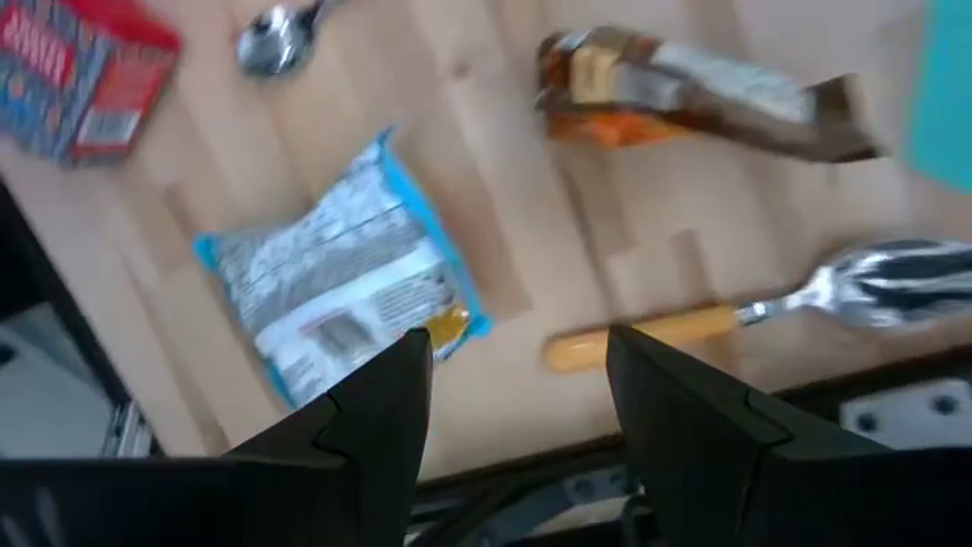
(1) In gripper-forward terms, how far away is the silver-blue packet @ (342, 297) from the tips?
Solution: 11.7 cm.
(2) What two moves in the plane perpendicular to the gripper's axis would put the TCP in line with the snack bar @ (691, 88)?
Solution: Right 6.4 cm, then up 5.5 cm.
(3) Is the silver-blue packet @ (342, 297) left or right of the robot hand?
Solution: Left.
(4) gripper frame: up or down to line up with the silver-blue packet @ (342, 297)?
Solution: Down.
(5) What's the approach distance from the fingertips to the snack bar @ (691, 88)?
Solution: 9.4 cm.
